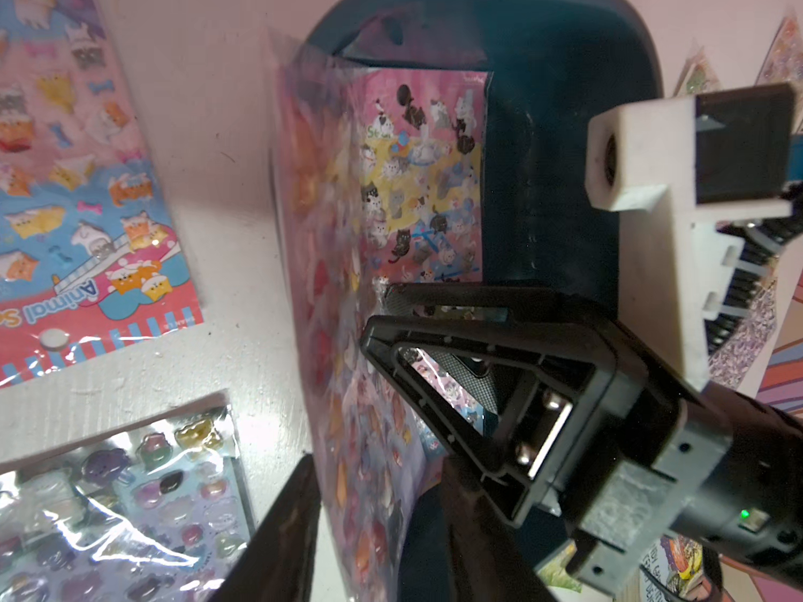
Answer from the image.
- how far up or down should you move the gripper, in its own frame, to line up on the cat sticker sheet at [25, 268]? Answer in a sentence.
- The up/down move of the end effector in its own frame that lines it up with the cat sticker sheet at [25, 268] is 3.6 cm up.
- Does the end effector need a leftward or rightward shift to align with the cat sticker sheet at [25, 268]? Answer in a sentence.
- Relative to my fingers, the cat sticker sheet at [25, 268] is on my left.
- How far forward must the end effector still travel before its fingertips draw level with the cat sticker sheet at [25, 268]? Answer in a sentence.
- Measured along the approach axis, the fingertips are short of the cat sticker sheet at [25, 268] by 4.5 cm.
